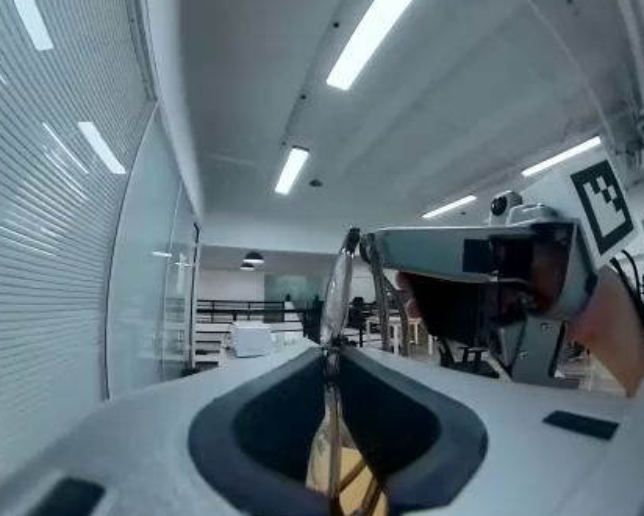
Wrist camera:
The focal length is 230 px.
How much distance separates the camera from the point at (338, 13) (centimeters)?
150.3
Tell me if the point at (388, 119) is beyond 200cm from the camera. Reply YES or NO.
YES.
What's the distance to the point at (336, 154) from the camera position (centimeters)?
378.3
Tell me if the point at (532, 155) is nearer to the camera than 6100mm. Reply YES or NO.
YES.
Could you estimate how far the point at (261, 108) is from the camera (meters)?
2.697
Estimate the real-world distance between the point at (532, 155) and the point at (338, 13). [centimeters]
426.1
